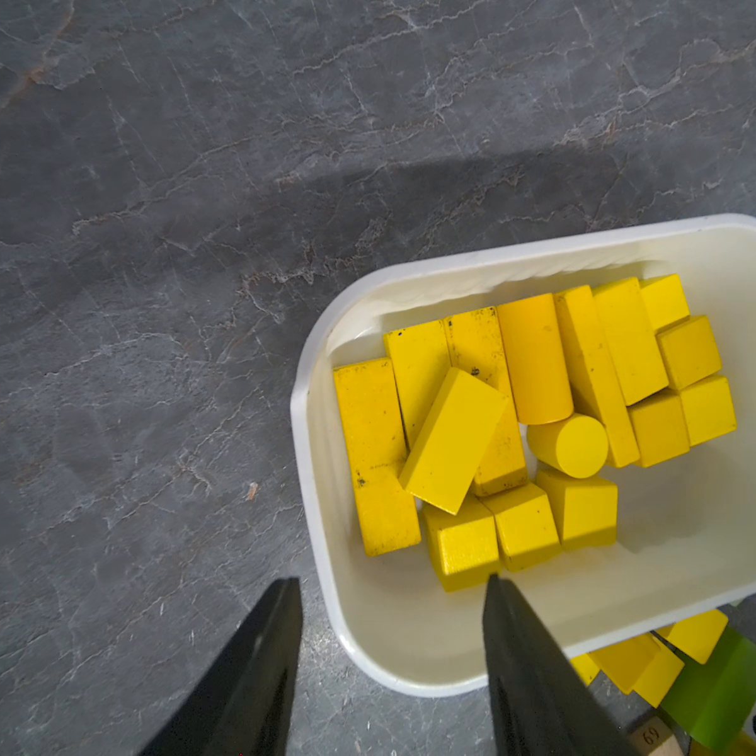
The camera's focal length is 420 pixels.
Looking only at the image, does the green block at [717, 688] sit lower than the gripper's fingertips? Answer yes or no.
Yes.

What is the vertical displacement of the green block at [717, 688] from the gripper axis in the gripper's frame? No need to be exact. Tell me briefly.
Around 17 cm down, I think.

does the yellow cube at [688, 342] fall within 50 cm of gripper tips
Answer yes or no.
Yes.

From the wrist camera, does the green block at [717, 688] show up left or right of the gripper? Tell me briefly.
Right, no doubt.

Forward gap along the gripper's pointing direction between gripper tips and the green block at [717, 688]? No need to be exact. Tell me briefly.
Still 7 cm.

